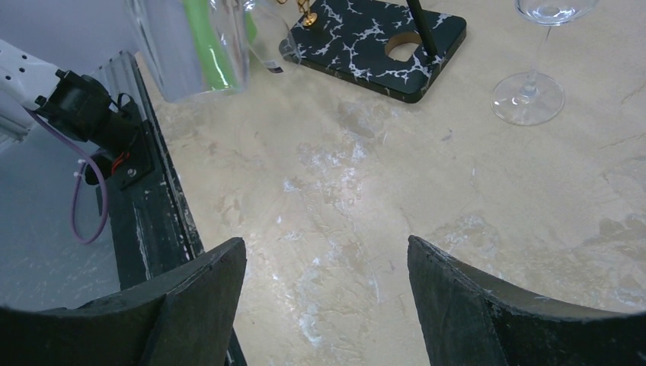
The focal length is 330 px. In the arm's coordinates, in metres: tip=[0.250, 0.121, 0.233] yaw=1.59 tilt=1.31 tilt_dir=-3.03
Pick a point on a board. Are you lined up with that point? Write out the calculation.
Board: pixel (372, 42)
Where the gripper would land if lowered straight down: (399, 309)
Offset right in the image: about 0.004 m
Offset up in the image: about 0.357 m
Image right, in the arm's axes = (cos(yaw), sin(yaw)) = (cos(1.59), sin(1.59)) = (-0.019, 1.000)
Image up, in the arm's axes = (-sin(yaw), cos(yaw)) = (-1.000, -0.019)
Move = offset right * image right + offset up * image up = 0.004 * (-0.019, 1.000) + 0.357 * (-1.000, -0.019) = (-0.357, -0.003) m
Goal = tip + move = (0.250, 0.121) + (-0.357, -0.003) = (-0.107, 0.118) m
Distance to move = sqrt((-0.357)^2 + (-0.003)^2) = 0.357 m
Lined up (within 0.02 m)? 0.357 >= 0.02, so no
